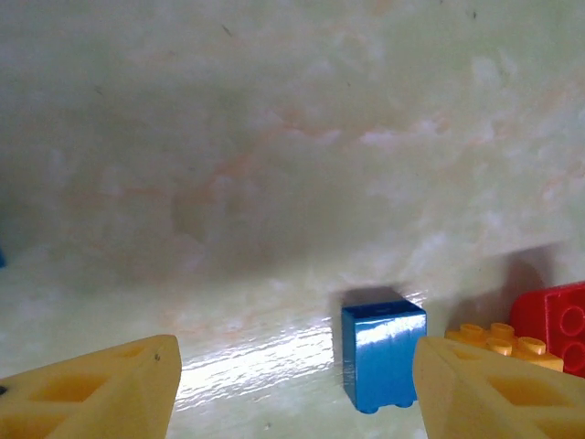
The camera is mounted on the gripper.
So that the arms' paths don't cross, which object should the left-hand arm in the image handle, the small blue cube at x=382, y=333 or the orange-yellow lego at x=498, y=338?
the small blue cube
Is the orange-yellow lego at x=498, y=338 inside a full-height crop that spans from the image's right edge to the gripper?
yes
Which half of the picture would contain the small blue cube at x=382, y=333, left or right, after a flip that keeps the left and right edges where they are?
right
